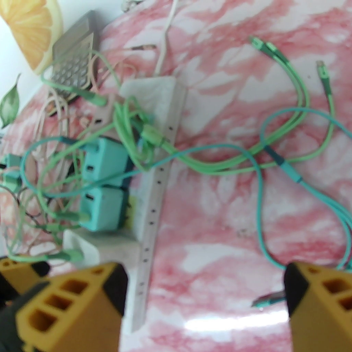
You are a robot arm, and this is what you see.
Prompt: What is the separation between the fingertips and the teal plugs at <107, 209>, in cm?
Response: 13.8 cm

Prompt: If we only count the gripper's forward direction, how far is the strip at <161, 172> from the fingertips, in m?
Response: 0.140 m

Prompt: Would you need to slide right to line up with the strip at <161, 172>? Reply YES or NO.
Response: NO

